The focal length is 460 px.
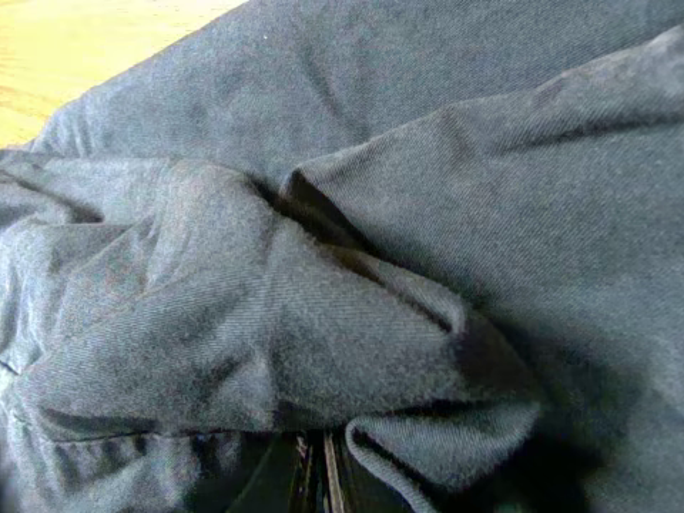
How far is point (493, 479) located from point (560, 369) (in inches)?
0.84

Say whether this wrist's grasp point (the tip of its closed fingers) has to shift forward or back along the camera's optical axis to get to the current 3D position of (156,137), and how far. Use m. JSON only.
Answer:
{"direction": "forward", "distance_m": 0.049}

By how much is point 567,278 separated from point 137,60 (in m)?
0.170

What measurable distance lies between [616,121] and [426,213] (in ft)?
0.111

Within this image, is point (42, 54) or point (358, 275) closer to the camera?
point (358, 275)

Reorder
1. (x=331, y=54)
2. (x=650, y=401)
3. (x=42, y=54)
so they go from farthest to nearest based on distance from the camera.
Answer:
(x=42, y=54), (x=331, y=54), (x=650, y=401)

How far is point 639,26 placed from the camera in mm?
75

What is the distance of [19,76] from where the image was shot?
28.2 cm

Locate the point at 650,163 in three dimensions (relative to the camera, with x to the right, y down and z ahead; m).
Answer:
(0.047, -0.014, 0.071)

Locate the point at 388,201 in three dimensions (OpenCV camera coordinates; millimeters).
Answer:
(9, -11, 94)

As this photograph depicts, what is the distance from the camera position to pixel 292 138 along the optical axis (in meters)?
0.116

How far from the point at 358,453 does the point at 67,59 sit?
245mm

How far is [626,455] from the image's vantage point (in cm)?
7.2

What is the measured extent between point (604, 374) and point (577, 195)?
0.029 meters

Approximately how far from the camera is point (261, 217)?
0.098 metres

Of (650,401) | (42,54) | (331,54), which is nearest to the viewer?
(650,401)

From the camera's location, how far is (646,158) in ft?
0.233

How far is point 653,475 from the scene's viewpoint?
70mm

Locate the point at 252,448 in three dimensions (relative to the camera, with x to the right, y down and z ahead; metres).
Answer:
(-0.020, 0.042, 0.101)

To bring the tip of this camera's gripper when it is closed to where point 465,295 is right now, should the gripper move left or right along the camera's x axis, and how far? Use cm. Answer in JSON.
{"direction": "right", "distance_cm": 2.5}

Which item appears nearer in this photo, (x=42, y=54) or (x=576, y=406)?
(x=576, y=406)

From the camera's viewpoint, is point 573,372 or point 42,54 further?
point 42,54

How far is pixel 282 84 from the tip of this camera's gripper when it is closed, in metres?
0.082

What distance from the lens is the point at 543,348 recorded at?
0.257ft

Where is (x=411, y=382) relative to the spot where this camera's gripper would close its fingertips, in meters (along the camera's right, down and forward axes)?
(0.014, -0.014, -0.021)

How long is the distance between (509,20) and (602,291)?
52 millimetres

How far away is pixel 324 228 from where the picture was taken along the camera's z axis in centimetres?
9.8
